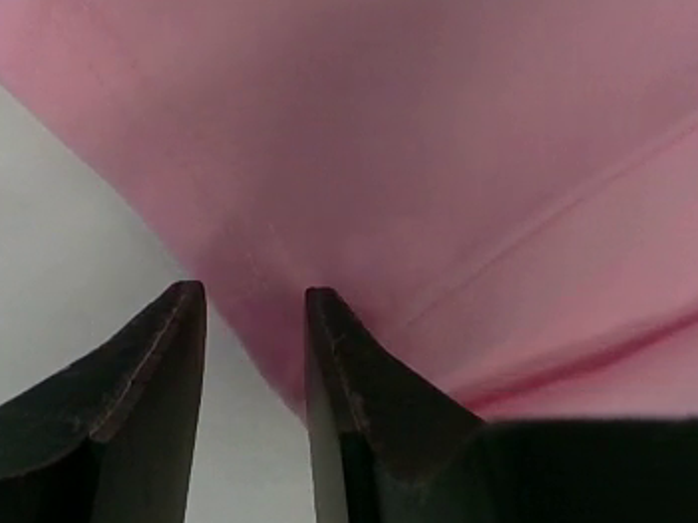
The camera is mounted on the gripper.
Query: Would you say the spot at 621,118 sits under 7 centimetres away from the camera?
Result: No.
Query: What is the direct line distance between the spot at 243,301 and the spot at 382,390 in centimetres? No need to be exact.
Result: ~8 centimetres
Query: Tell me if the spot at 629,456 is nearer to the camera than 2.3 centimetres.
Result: No.
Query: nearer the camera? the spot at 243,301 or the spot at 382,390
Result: Going with the spot at 382,390.
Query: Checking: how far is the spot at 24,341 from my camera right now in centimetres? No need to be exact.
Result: Maybe 17 centimetres.
